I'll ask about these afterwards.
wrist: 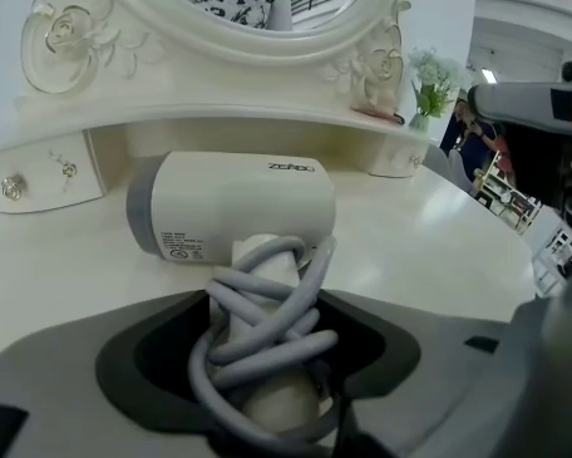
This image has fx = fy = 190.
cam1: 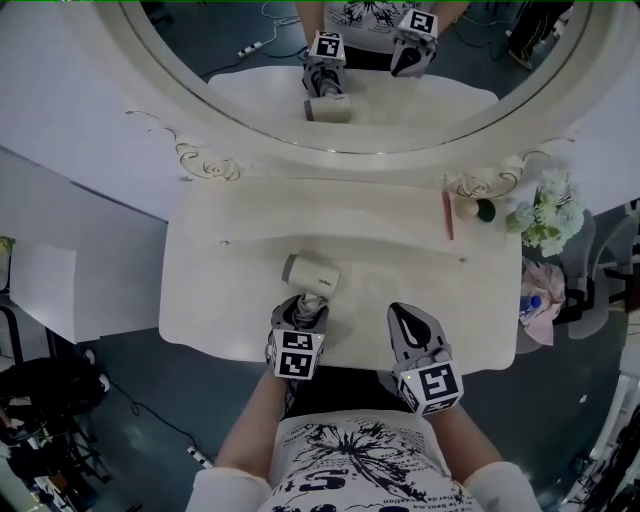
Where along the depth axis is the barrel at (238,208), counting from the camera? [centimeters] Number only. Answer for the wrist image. 9.3
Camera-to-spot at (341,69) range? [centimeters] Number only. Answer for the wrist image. 25.7
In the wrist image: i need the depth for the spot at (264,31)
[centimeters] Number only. 16.9
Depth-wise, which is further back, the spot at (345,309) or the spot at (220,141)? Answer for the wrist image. spot at (220,141)
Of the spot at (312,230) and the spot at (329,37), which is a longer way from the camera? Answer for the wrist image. spot at (329,37)
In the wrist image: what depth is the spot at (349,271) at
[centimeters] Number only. 15.5
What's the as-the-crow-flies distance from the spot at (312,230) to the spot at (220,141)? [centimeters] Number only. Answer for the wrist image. 21.6
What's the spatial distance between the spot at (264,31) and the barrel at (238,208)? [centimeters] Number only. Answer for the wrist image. 25.7
